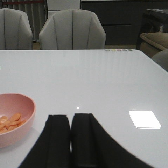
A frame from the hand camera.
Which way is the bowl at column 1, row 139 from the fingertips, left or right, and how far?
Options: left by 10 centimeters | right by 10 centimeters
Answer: left by 10 centimeters
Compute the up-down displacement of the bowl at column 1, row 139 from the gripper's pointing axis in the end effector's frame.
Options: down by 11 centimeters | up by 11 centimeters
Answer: down by 11 centimeters
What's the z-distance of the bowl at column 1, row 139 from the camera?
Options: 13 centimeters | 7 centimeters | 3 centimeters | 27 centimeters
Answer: 27 centimeters
